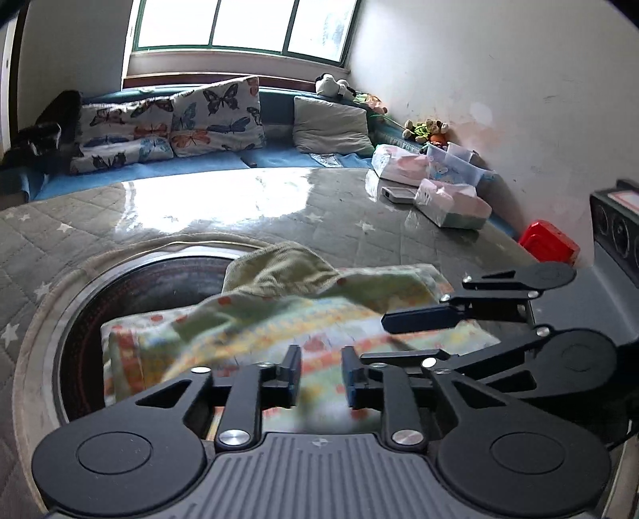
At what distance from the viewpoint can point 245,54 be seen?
193.4cm

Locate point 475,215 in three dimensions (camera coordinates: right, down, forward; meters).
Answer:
(0.272, -0.115, 0.466)

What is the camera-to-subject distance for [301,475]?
49 mm

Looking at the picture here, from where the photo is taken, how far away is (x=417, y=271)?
298 millimetres

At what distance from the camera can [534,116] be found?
1241 millimetres

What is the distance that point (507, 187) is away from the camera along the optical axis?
155.7 centimetres

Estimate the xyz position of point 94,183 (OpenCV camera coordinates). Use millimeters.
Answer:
(-1018, -434, 987)

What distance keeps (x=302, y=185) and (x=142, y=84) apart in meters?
1.965

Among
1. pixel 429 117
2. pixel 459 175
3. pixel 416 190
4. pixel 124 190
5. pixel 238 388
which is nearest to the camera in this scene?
pixel 238 388

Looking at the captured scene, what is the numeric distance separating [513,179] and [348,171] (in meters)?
1.523

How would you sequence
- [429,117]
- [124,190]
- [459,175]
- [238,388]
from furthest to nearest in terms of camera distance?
[429,117]
[459,175]
[124,190]
[238,388]

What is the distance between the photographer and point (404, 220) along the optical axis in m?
0.452

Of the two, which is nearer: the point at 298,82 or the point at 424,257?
the point at 424,257

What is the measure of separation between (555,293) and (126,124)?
1835mm

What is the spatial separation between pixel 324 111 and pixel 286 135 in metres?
0.317

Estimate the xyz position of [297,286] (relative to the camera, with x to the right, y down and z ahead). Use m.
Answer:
(-0.021, 0.005, 0.257)

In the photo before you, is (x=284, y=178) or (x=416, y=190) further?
(x=416, y=190)

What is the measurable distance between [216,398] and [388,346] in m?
0.154

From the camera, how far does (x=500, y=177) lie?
158.1 centimetres

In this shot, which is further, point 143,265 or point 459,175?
point 459,175

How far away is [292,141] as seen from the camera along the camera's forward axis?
1875 mm

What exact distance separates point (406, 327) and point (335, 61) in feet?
10.418

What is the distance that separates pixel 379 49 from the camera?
208.4 cm
